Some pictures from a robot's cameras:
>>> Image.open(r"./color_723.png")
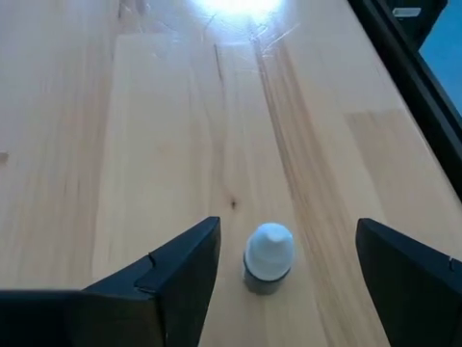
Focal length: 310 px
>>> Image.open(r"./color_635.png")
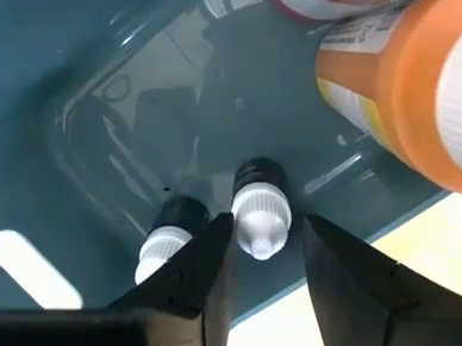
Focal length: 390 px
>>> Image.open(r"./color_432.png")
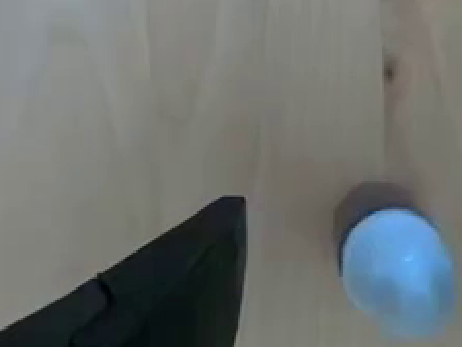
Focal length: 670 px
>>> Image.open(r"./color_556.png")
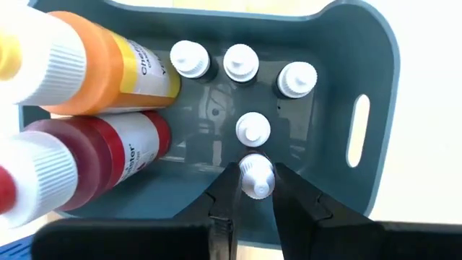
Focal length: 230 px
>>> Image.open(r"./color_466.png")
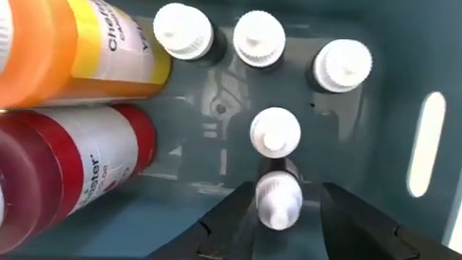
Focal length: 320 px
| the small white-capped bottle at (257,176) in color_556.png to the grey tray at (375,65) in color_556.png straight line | 67 millimeters |
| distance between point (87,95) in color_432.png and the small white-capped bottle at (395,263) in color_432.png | 72 millimeters |
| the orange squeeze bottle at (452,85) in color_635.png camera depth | 47 millimeters |
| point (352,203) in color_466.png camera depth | 84 millimeters |
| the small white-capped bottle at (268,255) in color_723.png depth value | 102 millimeters |
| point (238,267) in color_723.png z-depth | 140 millimeters |
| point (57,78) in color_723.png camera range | 203 millimeters |
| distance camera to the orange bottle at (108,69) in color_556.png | 79 millimeters |
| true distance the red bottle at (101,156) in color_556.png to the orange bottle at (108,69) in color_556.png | 32 millimeters |
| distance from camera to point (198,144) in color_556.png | 155 millimeters |
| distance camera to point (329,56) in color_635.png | 106 millimeters |
